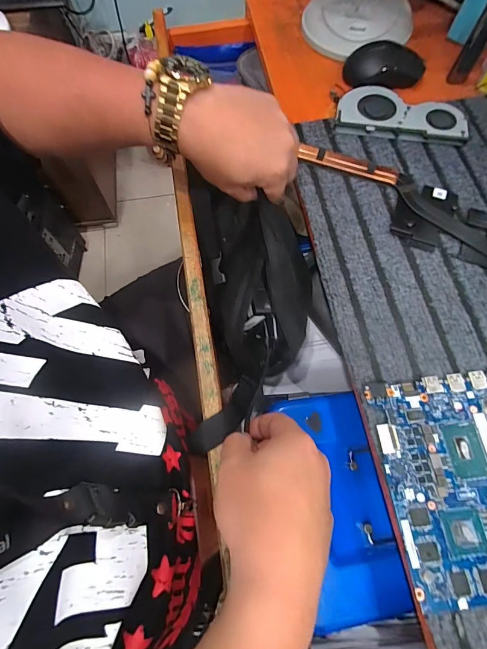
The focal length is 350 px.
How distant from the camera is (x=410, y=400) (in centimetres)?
31.6

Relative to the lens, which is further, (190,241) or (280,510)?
(190,241)

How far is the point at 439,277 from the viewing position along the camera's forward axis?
36.1 centimetres

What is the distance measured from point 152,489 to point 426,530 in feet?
0.74

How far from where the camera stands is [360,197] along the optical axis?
394mm

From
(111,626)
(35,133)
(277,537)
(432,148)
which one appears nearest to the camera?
(277,537)

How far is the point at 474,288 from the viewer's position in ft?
1.17

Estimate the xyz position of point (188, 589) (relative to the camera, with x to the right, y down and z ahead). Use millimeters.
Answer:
(-53, 249, 340)

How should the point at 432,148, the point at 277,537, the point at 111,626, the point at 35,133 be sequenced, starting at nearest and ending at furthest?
the point at 277,537
the point at 111,626
the point at 35,133
the point at 432,148

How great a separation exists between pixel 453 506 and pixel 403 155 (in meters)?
0.37

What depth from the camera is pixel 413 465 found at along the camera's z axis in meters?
0.30

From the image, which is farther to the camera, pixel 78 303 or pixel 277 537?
pixel 78 303

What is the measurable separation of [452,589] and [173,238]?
4.084ft

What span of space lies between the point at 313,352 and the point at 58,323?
0.33m

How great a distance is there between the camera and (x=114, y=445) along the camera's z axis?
1.013ft

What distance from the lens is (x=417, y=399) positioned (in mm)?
316

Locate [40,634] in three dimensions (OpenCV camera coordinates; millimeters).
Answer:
(-125, 189, 218)

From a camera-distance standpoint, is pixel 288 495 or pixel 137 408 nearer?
pixel 288 495

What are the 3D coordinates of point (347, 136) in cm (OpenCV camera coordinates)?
(12.8, -23.2, 42.3)

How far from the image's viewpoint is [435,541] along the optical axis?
11.13 inches

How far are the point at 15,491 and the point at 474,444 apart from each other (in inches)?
13.72

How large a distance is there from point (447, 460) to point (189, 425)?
0.818ft

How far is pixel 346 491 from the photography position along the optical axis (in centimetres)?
36.0
